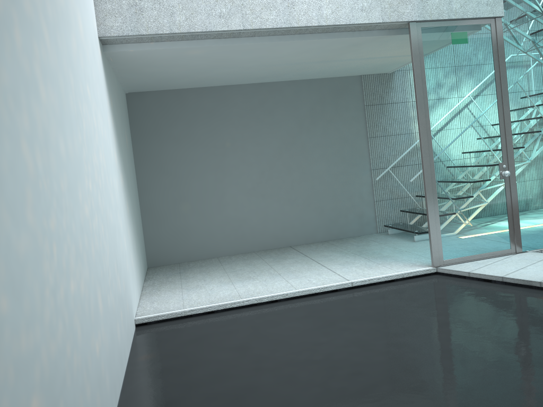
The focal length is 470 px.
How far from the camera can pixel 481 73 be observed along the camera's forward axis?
4007 millimetres

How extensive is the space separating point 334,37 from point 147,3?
1515 millimetres

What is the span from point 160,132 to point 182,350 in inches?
121

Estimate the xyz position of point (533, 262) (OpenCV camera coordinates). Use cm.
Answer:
(210, 60, 377)

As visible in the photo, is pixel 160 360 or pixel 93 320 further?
pixel 160 360

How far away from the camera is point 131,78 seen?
4.57m

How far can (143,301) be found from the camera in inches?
154

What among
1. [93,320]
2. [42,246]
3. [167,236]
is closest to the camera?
[42,246]

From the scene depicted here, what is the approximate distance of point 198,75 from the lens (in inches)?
189

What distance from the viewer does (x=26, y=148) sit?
1304 millimetres

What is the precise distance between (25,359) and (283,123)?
188 inches

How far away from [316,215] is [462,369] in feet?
11.9

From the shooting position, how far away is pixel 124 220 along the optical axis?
3601mm

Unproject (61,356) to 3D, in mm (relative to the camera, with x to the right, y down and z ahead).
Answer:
(-625, 503, 1398)

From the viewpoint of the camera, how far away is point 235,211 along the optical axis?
18.3 feet

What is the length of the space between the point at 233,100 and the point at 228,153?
629 millimetres

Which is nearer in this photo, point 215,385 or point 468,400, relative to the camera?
point 468,400

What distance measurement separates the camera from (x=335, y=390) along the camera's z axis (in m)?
2.16

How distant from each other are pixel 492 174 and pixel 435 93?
876 millimetres

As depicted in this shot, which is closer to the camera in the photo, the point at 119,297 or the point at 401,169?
the point at 119,297

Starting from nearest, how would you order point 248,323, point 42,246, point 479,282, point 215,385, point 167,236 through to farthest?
point 42,246
point 215,385
point 248,323
point 479,282
point 167,236

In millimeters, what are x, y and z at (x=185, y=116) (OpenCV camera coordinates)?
(-996, -820, 5435)

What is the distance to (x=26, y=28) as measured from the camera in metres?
1.46
